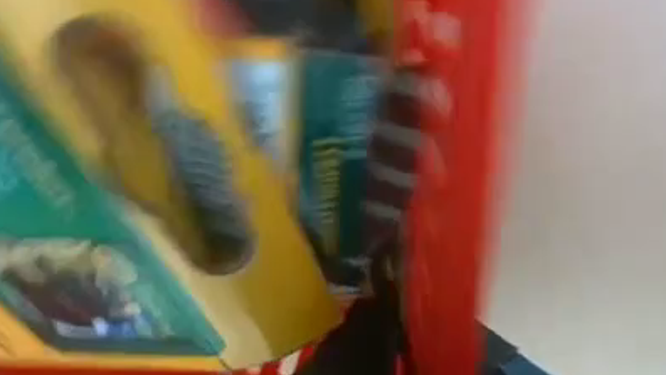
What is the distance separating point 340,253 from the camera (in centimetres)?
10.4

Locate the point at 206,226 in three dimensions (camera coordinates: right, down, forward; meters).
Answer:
(-0.022, 0.007, 0.094)

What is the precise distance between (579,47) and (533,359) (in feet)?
0.215

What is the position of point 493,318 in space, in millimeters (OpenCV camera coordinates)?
(35, 29, 116)

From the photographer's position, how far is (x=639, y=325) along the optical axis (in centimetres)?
11.0

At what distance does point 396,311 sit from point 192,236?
0.037 m

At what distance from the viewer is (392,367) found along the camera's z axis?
0.230 feet

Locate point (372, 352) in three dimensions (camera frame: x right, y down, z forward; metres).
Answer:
(0.005, 0.022, 0.073)

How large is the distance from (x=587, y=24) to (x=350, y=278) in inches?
2.56

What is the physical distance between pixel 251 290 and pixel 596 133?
0.072 m

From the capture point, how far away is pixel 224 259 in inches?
3.79

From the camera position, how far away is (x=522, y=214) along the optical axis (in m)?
0.110

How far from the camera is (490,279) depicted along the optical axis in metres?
0.115

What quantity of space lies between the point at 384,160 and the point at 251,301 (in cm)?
3.6

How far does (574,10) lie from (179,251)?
84 mm

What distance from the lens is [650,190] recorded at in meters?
0.104

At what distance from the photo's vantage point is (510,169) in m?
0.109

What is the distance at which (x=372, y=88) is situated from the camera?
9.7cm
